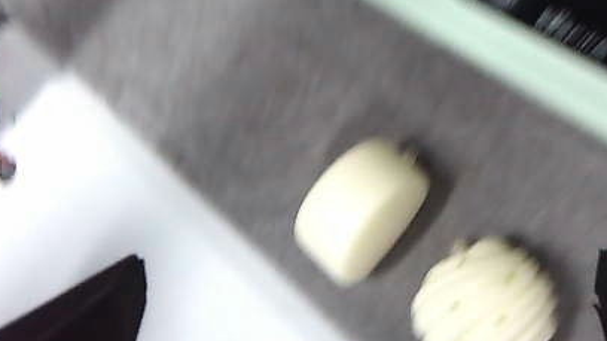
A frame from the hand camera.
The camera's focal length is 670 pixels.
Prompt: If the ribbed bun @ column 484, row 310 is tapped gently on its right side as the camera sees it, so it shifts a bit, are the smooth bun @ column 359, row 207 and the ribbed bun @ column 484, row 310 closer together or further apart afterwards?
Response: Closer together

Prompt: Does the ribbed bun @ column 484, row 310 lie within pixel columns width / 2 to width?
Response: Yes

